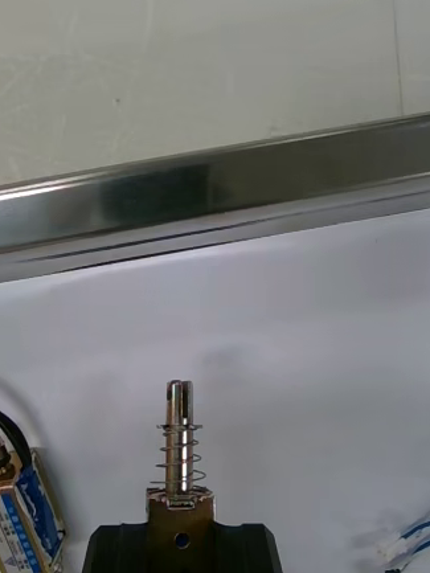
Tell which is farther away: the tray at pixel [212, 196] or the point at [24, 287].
It would be the point at [24, 287].
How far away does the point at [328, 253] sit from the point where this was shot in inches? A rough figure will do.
I'd say 5 inches.
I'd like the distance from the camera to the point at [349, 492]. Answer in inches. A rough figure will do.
6 inches from the camera.
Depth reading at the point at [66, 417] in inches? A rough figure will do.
About 5 inches from the camera.
